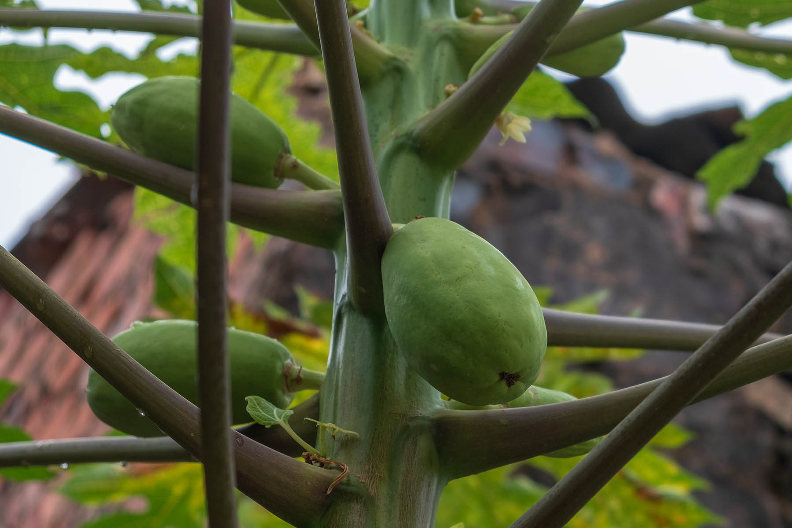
### Roughly how long would you say the green papaya fruit @ 181,371 is in centimetres?
14.4

### If you measured straight from the green papaya fruit @ 181,371 to the small green shoot @ 275,419 with a ruler, what would you get in centimetres?
10.4

### Depth reading at the green papaya fruit @ 181,371 in centimetres?
76.9

### Roughly how long would you say the small green shoot @ 275,419 is in centimetres?
6.0

